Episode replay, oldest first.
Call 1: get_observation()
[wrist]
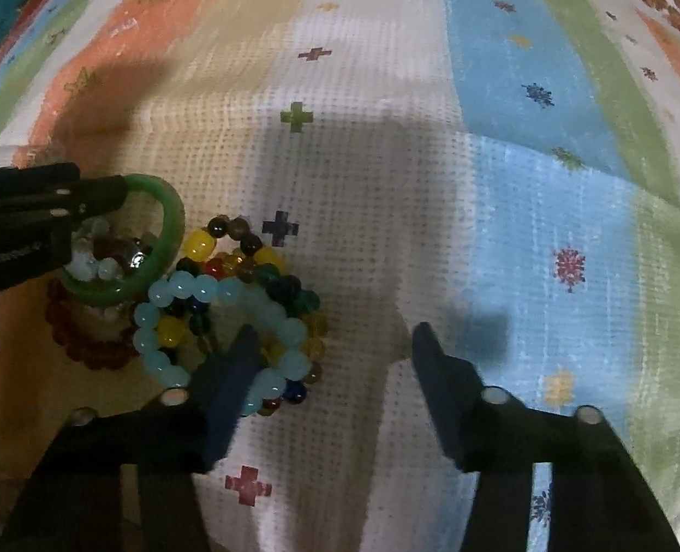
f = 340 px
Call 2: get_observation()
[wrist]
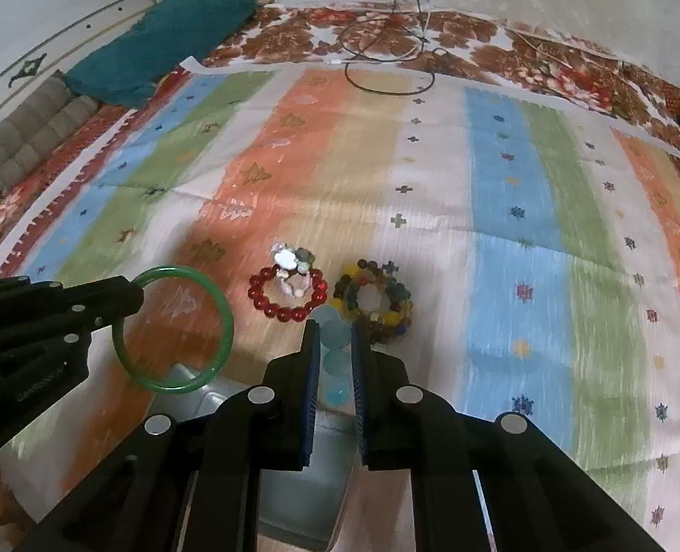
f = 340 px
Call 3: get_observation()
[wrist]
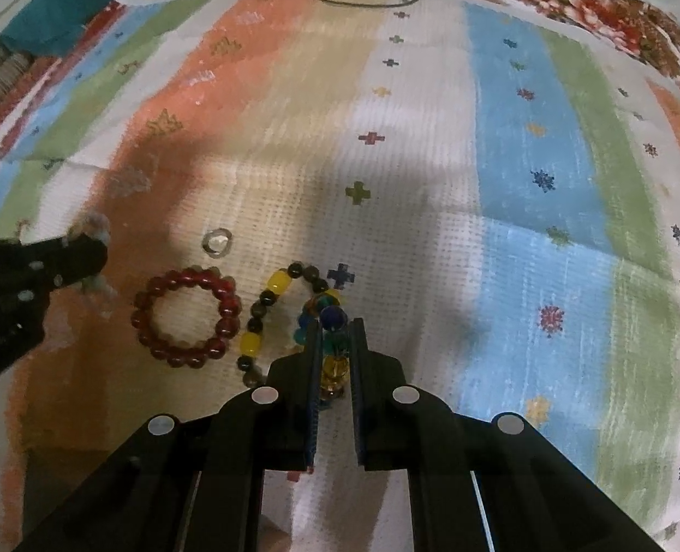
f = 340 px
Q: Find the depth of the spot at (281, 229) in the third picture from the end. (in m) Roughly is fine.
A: The distance from the camera to the spot at (281, 229) in the third picture from the end is 0.15 m.
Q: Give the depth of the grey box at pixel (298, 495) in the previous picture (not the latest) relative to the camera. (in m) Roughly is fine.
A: The grey box at pixel (298, 495) in the previous picture (not the latest) is at a depth of 0.22 m.
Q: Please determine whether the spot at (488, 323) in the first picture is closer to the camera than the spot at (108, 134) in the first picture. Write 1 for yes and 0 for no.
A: 1
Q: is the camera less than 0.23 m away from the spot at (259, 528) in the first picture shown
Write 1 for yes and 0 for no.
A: 1
